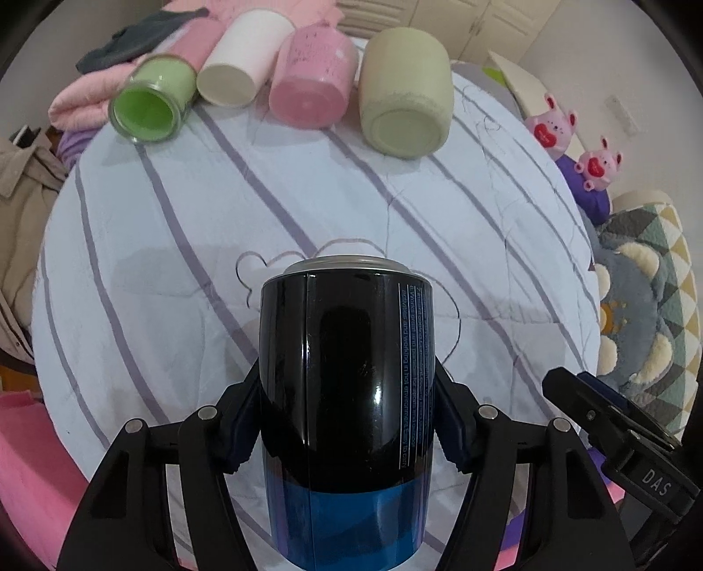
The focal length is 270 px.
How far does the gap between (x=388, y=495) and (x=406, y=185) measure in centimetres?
17.8

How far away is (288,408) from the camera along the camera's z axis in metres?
0.073

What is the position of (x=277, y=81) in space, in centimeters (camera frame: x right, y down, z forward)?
(-4.5, -13.6, 13.6)

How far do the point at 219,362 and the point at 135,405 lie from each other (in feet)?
0.210

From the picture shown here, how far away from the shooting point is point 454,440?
7.0 centimetres

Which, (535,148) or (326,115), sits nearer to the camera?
(326,115)

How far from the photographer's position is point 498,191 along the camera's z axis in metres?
0.192

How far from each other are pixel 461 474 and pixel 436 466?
2.1 centimetres

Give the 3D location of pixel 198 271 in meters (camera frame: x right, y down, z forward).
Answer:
(-0.084, -0.010, 0.138)

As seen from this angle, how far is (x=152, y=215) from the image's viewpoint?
0.463 feet

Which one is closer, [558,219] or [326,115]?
[326,115]

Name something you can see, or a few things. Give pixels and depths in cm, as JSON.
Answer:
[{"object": "striped white quilt", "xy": [219, 219], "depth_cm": 14.9}]

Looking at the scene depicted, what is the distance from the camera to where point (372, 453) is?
66 millimetres

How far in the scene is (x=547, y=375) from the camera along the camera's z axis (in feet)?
0.358

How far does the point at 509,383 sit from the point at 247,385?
0.159 metres

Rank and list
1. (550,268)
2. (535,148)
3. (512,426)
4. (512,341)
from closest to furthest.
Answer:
(512,426) → (512,341) → (550,268) → (535,148)

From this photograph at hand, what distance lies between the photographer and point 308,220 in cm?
15.7

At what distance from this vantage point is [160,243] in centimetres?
13.8
